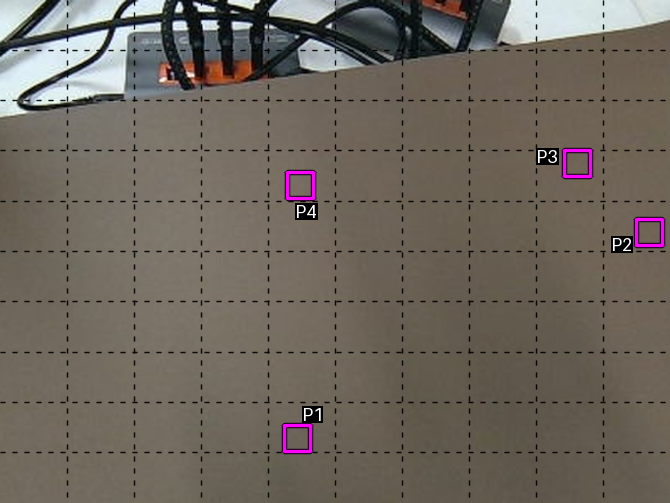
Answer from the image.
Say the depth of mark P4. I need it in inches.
About 12.1 inches.
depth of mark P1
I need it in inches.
About 10.0 inches.
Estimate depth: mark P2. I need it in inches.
About 12.0 inches.
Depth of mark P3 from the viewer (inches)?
About 12.6 inches.
